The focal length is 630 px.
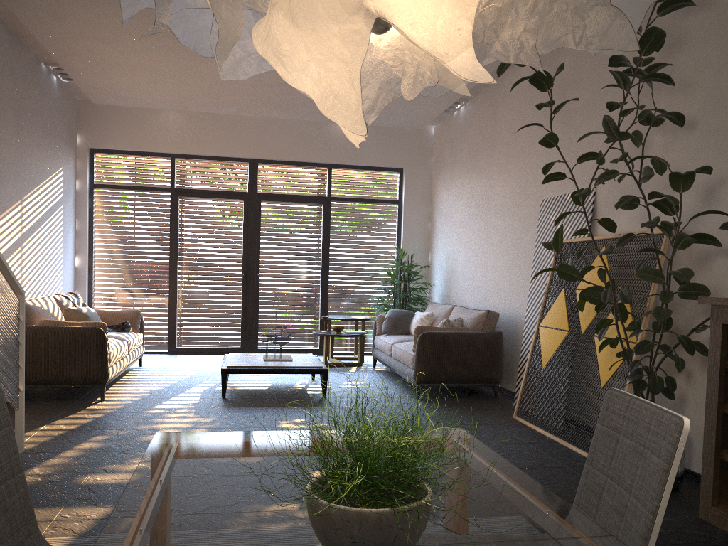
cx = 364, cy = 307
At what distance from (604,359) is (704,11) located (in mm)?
2346

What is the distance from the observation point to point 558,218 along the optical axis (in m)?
4.21

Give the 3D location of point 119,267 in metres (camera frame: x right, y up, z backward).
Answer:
(-3.53, 0.58, -9.09)

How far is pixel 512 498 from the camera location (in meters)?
1.46

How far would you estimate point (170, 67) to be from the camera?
684cm

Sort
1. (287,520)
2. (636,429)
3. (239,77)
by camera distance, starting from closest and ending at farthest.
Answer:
(287,520) → (239,77) → (636,429)

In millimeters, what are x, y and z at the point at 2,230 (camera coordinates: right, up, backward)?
(-3519, 749, -6127)

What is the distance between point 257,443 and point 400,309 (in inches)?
275

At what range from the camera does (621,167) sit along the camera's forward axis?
4.82m

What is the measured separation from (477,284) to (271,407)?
3.21 metres

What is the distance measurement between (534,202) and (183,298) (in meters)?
5.39

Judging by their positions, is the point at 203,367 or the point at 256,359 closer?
the point at 256,359

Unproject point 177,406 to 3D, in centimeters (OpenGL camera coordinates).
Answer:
(-168, -89, -568)

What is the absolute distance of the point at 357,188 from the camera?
381 inches

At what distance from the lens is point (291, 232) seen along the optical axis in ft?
31.2

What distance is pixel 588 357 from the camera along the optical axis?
4.72m

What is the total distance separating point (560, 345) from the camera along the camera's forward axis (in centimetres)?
516

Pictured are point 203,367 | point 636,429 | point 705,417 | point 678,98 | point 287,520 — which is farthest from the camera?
point 203,367

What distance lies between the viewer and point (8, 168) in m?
6.26

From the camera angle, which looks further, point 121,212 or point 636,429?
point 121,212

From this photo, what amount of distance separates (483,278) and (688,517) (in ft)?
14.7

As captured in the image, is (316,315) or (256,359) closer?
(256,359)

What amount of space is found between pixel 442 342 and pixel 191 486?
5016mm
